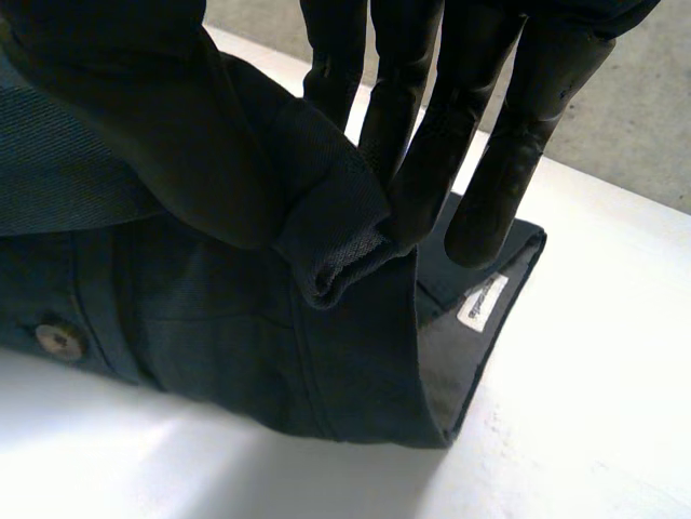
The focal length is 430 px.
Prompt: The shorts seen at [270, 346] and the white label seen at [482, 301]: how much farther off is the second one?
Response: ~122 mm

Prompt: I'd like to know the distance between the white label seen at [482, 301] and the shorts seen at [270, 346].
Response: ~168 mm

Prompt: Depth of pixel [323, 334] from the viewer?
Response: ~143 mm

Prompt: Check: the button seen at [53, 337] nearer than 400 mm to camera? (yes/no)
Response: Yes

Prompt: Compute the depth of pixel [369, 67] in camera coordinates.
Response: ~736 mm

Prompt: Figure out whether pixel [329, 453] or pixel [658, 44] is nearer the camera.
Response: Pixel [329, 453]

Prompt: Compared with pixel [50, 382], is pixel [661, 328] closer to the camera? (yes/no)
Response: No

